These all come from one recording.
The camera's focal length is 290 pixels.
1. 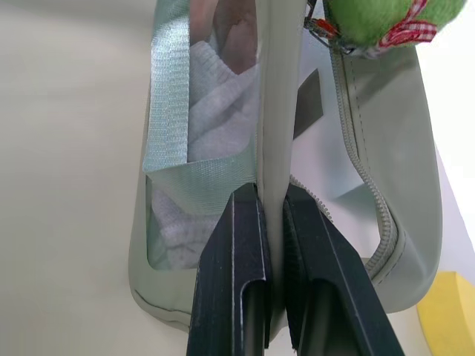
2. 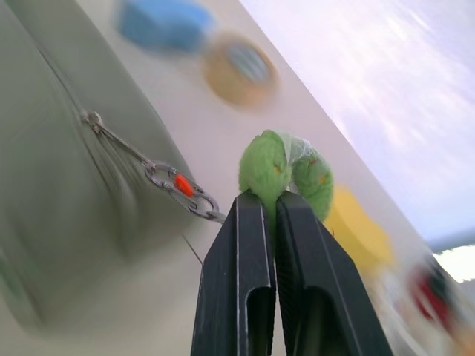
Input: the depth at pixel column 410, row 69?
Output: 555 millimeters
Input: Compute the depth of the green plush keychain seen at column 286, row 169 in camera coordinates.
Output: 91 millimeters
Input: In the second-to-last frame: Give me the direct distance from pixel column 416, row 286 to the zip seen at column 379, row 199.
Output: 34 millimeters
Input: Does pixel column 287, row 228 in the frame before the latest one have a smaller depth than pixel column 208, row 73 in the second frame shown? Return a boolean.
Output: True
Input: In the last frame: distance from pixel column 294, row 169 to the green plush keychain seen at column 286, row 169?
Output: 14 millimeters
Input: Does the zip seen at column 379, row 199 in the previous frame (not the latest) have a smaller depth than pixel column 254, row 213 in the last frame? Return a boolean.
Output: False
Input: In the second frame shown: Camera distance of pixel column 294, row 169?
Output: 104 millimeters
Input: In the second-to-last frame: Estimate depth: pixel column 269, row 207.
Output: 74 millimeters
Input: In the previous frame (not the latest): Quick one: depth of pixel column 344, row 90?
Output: 132 millimeters
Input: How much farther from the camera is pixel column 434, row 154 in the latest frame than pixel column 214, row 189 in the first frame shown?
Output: 484 millimeters
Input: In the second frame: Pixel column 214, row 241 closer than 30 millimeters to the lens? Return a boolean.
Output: False
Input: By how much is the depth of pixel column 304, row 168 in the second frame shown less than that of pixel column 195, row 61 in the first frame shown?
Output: 44 millimeters
